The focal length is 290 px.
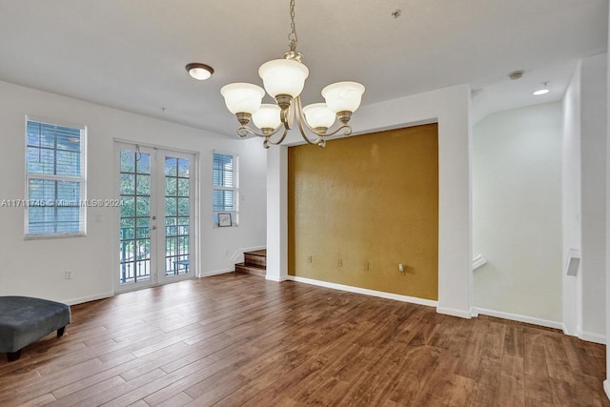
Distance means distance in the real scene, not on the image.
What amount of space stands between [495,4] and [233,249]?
18.2 ft

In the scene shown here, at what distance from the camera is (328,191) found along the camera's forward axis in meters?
4.95

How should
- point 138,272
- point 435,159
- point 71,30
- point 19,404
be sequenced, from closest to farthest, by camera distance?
point 19,404 < point 71,30 < point 435,159 < point 138,272

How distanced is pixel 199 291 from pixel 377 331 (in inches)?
114

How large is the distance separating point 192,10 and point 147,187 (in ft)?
11.5

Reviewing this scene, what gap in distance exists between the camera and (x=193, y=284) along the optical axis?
5.05 metres

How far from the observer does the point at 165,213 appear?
514 centimetres

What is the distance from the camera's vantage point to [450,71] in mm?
3186

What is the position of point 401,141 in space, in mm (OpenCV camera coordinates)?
(1396, -894, 4191)

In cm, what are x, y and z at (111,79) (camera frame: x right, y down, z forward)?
(-225, -144, 338)

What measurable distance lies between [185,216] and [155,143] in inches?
55.2

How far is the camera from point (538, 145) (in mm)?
4410

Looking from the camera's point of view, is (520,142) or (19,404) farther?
(520,142)

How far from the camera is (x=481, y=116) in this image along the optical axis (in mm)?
4656

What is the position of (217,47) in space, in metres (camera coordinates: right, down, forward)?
(-0.80, -1.44, 2.67)

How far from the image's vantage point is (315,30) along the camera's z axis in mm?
2383

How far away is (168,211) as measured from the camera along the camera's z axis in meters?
5.19

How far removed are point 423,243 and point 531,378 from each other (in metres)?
1.90

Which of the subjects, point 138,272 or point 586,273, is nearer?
point 586,273

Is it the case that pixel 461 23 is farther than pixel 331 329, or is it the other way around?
pixel 331 329

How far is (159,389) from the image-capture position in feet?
6.98

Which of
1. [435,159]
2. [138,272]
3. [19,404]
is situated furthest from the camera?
[138,272]

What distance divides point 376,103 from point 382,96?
25 centimetres
